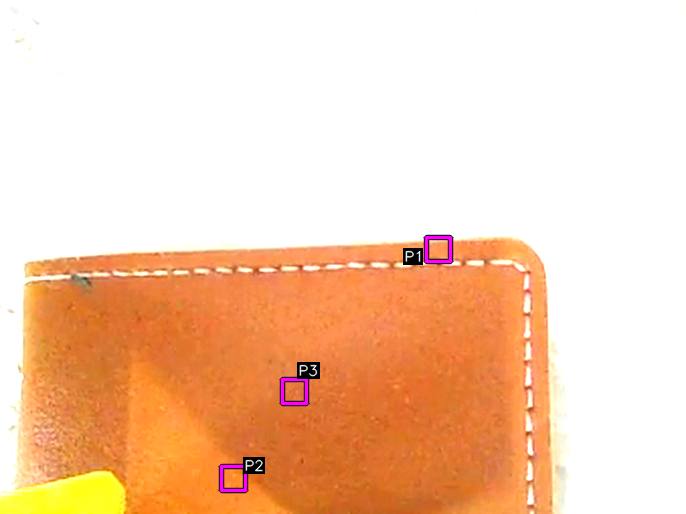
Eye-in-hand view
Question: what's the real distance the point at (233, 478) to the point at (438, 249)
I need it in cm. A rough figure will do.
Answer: 4

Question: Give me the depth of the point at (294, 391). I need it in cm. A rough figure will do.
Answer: 10

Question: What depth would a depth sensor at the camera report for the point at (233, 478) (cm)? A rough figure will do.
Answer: 10

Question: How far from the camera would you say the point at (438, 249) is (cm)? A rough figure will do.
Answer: 10

